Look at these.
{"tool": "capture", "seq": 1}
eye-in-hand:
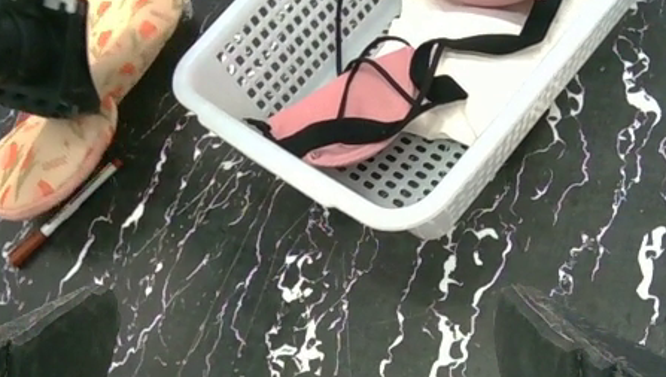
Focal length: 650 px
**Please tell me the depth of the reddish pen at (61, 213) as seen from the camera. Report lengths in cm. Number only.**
62.3

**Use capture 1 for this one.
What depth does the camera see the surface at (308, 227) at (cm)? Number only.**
52.0

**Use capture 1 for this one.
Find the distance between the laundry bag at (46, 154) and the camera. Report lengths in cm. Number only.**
56.1

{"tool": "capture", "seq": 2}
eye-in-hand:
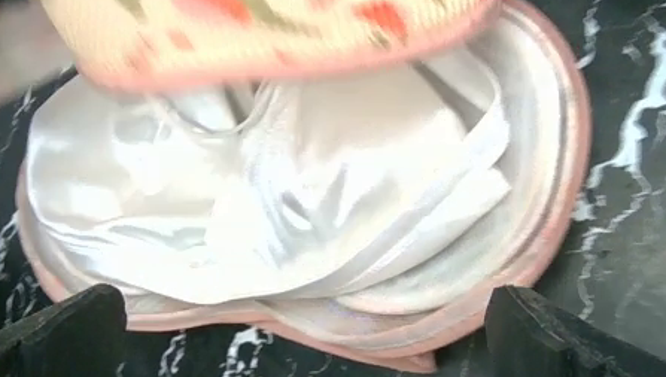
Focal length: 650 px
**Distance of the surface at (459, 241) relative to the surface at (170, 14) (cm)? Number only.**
14.0

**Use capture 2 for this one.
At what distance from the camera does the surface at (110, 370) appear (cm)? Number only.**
13.7

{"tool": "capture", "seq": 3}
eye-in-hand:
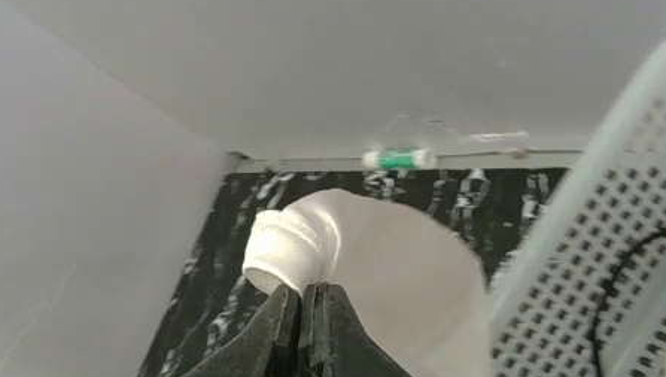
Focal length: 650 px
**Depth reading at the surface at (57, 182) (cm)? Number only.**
72.1

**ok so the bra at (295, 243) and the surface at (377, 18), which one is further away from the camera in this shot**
surface at (377, 18)

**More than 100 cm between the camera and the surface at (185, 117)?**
no

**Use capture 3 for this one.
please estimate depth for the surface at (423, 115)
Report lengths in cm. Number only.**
58.8

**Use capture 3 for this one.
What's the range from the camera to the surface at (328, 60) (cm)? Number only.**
56.5

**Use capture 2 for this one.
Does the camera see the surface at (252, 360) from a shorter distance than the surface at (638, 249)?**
no

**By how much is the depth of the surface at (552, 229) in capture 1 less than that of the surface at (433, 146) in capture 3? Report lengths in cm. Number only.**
16.8

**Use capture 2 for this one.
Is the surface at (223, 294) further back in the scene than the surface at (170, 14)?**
yes

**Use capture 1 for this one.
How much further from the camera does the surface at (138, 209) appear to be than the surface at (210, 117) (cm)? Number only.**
12.9

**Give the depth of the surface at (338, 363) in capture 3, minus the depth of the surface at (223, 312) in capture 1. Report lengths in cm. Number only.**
-41.3

